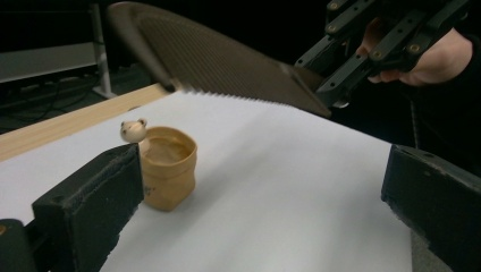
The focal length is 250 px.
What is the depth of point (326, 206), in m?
0.351
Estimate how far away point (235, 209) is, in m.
0.321
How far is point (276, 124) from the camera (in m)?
0.520
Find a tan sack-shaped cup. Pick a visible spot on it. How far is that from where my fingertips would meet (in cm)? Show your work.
Where the fingertips would meet: at (262, 150), depth ~ 11.2 cm
Tan sack-shaped cup: at (167, 146), depth ~ 31.9 cm
Forward = object depth - fingertip depth = 31.9 - 11.2 = 20.7 cm
Right of the fingertips ~ -10.4 cm
Down from the fingertips ~ 0.8 cm
Total distance = sqrt(forward**2 + right**2 + down**2) = sqrt(20.7**2 + (-10.4)**2 + 0.8**2) = 23.2 cm
